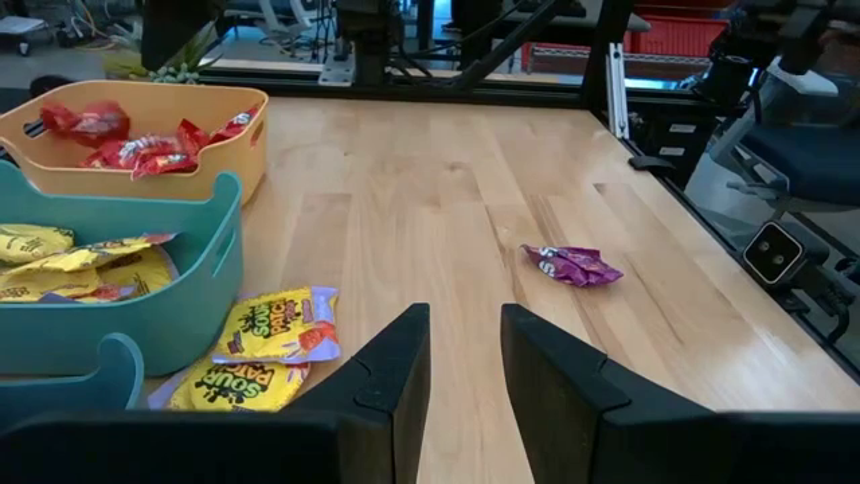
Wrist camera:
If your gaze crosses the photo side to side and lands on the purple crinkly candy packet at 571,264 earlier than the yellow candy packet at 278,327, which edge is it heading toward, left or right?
left
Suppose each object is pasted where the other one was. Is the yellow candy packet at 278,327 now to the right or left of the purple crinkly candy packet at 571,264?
right
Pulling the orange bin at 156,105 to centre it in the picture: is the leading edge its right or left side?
right
